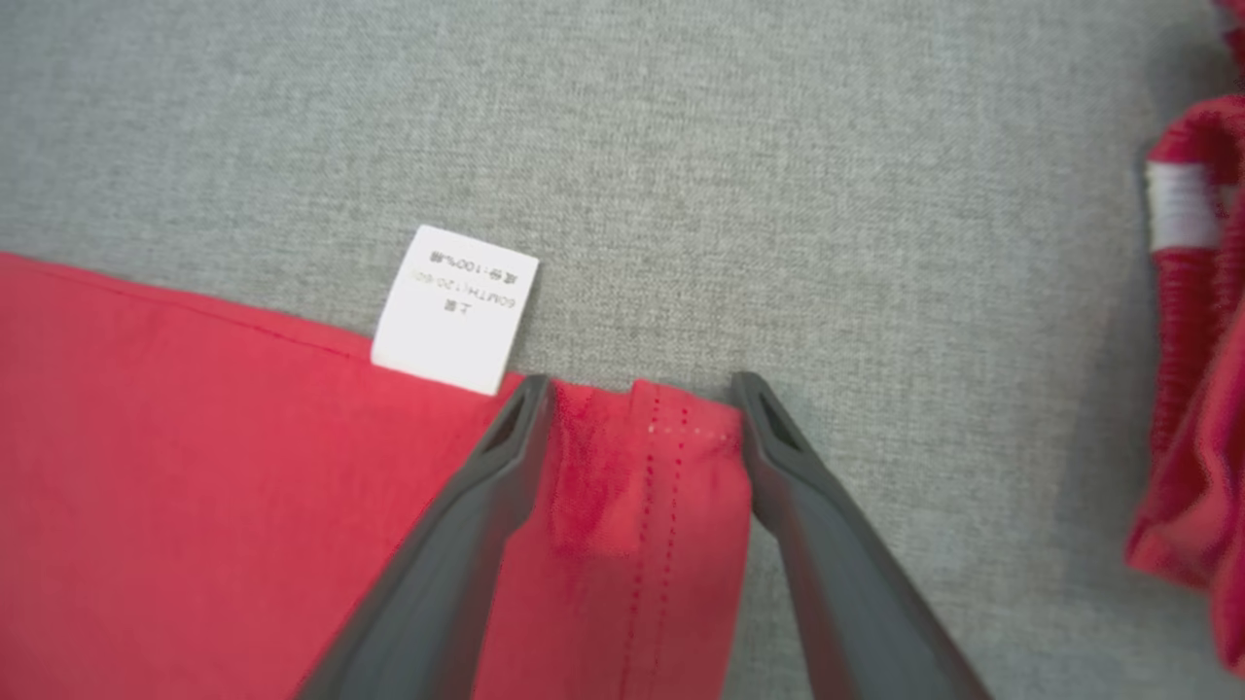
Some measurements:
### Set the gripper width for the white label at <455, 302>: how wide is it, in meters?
Roughly 0.027 meters.

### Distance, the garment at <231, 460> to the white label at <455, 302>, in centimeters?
Roughly 6.1 centimeters.

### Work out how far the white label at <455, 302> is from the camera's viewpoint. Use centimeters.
Roughly 10.0 centimeters.

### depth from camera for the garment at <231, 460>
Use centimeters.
Roughly 10.2 centimeters.

